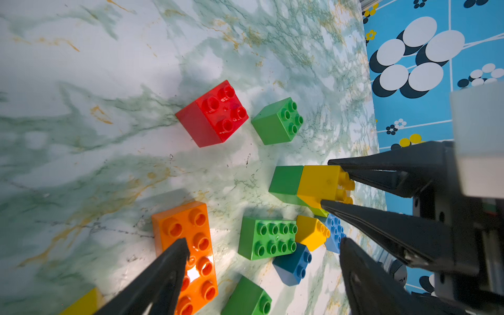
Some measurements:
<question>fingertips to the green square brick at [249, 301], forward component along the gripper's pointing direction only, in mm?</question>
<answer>Approximately 15 mm</answer>
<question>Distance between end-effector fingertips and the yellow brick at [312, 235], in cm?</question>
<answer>Approximately 14.0 cm</answer>
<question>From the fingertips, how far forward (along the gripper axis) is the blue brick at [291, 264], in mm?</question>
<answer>Approximately 52 mm</answer>
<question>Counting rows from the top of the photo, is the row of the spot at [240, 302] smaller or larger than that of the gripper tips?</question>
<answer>Larger</answer>
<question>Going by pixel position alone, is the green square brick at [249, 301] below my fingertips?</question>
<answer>Yes</answer>
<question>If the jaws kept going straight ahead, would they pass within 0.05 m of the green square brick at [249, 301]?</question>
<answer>No</answer>
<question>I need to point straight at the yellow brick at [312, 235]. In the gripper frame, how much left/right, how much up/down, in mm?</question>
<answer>Right by 63 mm / down by 95 mm</answer>
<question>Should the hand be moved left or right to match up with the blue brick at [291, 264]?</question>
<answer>Right</answer>
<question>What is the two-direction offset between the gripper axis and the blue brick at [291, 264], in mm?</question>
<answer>Right by 33 mm / down by 98 mm</answer>
